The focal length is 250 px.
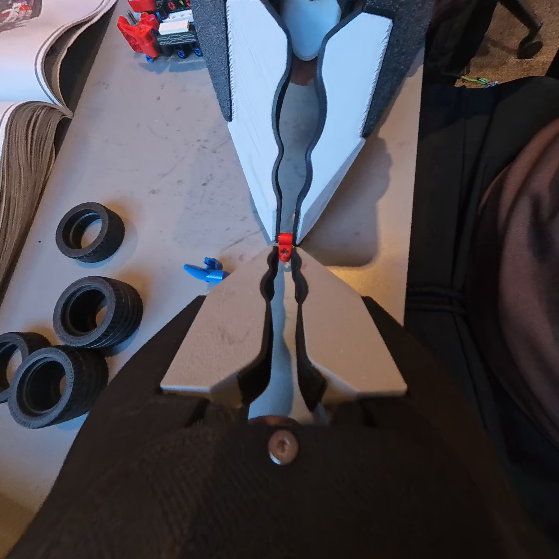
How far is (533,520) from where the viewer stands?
0.172 metres

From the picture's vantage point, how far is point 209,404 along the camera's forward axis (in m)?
0.063

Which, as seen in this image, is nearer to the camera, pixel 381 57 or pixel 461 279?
pixel 381 57

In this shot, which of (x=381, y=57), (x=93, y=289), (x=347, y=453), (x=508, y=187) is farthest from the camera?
(x=508, y=187)

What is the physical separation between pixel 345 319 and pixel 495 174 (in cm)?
25.0

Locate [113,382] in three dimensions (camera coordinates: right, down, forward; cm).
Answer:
(-4.4, 2.7, 6.7)

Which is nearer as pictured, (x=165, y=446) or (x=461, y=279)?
(x=165, y=446)

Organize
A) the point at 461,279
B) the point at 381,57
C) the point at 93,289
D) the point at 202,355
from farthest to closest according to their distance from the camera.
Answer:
the point at 461,279, the point at 93,289, the point at 381,57, the point at 202,355

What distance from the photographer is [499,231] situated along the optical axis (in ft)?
0.611

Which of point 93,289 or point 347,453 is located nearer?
point 347,453

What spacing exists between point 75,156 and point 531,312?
36.1 cm

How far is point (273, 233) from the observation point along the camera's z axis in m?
0.142

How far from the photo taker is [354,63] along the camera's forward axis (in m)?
0.099

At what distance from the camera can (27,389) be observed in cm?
15.0

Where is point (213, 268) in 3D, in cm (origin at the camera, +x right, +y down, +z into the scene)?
(-4.1, -0.7, 15.8)

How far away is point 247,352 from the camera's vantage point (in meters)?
0.075

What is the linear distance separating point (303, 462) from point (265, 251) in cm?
9.0

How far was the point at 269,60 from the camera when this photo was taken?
101 millimetres

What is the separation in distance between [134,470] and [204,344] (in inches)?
1.31

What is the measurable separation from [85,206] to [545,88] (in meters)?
0.405

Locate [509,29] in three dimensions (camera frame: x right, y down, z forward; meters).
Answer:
(0.904, -0.983, 0.929)

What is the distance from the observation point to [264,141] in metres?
0.116

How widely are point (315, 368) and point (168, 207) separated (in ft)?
0.551
